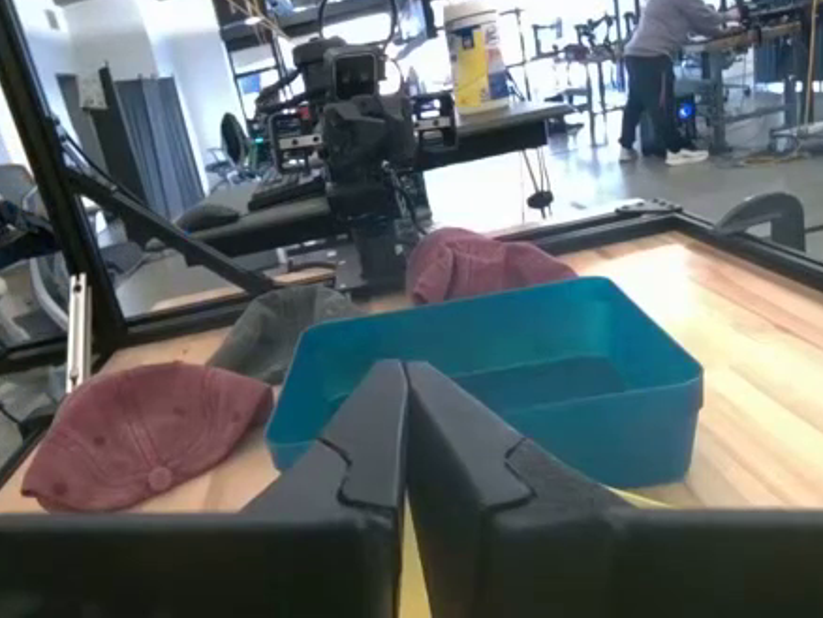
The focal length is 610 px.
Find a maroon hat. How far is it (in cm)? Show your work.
Pixel: (151, 423)
Edges: (113, 374), (169, 487)
Apparent span = sqrt((169 - 113)^2 + (487 - 374)^2) = 126 px
Actual span ≈ 9.7 cm
Distance = focal length * actual span / apparent span = 610 * 9.7 / 126 = 47.0 cm
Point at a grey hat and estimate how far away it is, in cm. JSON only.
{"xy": [254, 354], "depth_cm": 60.2}
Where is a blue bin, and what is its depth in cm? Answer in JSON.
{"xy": [555, 352], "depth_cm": 49.4}
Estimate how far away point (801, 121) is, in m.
3.895
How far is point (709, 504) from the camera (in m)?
0.323
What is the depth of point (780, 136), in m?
3.821
